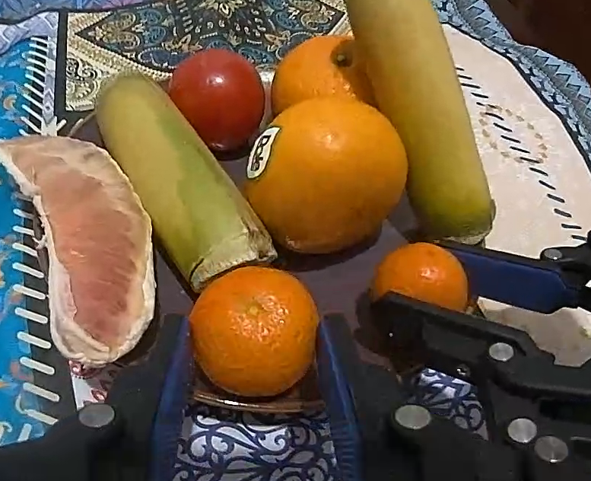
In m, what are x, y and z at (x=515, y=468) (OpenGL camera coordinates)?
(0.039, -0.040, -0.069)

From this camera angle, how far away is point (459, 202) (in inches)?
7.09

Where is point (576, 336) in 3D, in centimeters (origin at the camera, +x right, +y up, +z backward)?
(14.3, -5.0, -20.3)

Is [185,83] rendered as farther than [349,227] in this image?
Yes

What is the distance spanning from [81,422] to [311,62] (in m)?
0.176

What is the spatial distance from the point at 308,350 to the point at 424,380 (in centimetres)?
7.4

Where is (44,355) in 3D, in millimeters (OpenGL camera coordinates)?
(-90, -43, -148)

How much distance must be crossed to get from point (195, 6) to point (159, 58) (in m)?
0.057

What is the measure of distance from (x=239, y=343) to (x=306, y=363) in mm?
20

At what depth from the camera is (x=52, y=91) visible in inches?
9.07

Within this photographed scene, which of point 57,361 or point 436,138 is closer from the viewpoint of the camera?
point 57,361

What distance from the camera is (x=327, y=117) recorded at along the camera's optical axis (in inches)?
6.21

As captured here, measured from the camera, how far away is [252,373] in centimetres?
11.6

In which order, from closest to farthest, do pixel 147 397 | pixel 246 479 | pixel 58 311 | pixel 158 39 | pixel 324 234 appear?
pixel 147 397 < pixel 58 311 < pixel 246 479 < pixel 324 234 < pixel 158 39

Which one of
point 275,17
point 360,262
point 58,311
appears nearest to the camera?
point 58,311

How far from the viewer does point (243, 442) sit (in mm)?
151

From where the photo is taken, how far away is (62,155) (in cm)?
16.2

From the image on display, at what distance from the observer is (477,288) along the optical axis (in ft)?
0.529

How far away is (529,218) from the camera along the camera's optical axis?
0.786 feet

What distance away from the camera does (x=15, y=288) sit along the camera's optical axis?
15.8cm

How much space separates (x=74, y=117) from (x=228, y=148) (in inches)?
3.60

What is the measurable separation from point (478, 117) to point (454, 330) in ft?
0.641

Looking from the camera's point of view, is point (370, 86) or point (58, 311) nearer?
point (58, 311)
